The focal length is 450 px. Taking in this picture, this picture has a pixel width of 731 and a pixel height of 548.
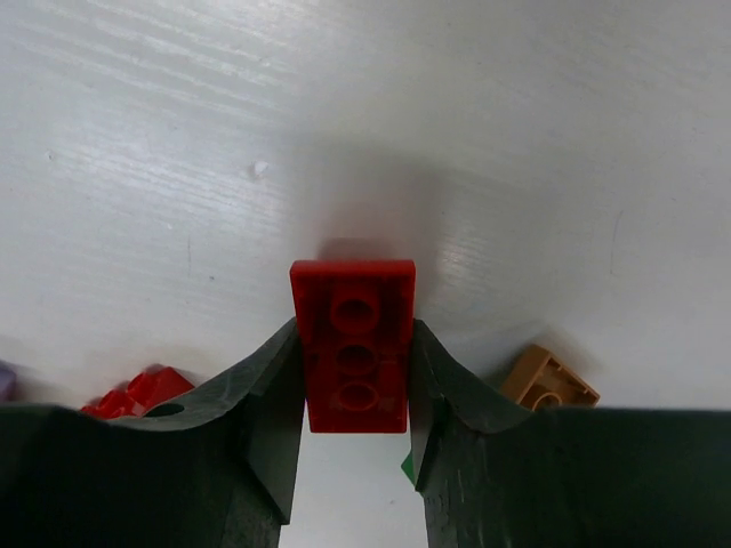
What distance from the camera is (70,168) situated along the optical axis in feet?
0.398

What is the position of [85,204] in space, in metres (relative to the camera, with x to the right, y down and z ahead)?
(-0.083, -0.019, 0.127)

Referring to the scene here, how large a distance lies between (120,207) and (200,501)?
9.7cm

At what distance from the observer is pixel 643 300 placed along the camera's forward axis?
0.482 ft

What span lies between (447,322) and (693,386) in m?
0.103

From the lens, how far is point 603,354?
0.160 m

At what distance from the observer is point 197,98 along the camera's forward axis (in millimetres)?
112

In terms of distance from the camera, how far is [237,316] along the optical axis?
0.150 m

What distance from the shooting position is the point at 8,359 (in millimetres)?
160

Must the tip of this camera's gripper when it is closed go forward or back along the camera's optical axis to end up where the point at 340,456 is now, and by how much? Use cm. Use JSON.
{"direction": "forward", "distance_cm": 4.3}

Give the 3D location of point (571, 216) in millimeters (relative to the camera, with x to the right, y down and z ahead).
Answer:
(57, -16, 130)

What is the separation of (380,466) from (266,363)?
119mm

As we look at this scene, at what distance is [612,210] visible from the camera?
129 millimetres

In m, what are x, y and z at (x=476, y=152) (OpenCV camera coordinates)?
(0.027, -0.032, 0.120)

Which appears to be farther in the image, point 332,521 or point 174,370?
point 332,521

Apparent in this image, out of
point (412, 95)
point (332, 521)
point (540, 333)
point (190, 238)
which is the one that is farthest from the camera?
point (332, 521)

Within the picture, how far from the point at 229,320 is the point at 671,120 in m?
0.142

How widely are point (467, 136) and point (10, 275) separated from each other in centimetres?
14.6

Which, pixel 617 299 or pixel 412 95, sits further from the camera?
pixel 617 299

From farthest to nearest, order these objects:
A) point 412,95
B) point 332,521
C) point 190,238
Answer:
point 332,521 > point 190,238 > point 412,95

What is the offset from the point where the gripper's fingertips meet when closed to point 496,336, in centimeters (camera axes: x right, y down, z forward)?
(4.8, 0.4, 0.6)

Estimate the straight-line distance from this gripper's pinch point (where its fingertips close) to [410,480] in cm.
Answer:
9.3

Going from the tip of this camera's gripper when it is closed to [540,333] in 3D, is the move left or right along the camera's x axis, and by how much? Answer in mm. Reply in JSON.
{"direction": "right", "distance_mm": 63}

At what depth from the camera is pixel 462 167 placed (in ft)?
0.400

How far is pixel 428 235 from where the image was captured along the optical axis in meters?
0.133

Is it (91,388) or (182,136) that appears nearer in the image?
(182,136)

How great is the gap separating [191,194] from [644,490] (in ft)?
0.407
